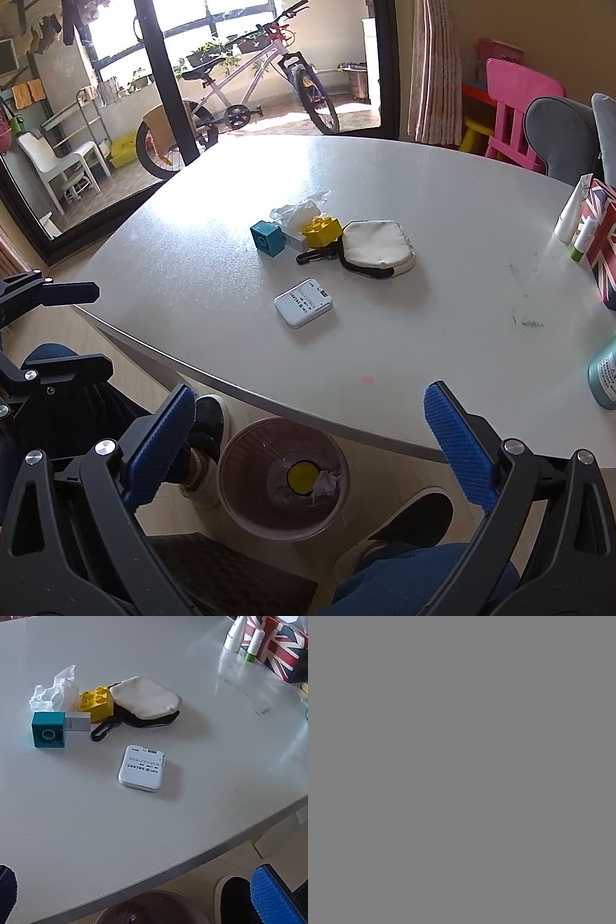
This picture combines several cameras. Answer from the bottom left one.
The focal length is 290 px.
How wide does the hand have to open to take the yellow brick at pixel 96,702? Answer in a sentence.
The yellow brick at pixel 96,702 is approximately 3.5 centimeters in width.

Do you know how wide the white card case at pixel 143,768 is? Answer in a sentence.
For the white card case at pixel 143,768, the width is 4.0 centimeters.

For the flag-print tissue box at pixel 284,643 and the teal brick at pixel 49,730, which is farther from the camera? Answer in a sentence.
Seen from the camera, of the flag-print tissue box at pixel 284,643 and the teal brick at pixel 49,730 the further one is the flag-print tissue box.

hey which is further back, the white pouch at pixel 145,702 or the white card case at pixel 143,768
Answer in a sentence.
Looking at the white pouch at pixel 145,702 and the white card case at pixel 143,768, the one further back is the white pouch.

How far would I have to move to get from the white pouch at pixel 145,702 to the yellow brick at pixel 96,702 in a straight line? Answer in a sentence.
The vector from the white pouch at pixel 145,702 to the yellow brick at pixel 96,702 has a length of 6.1 centimeters.

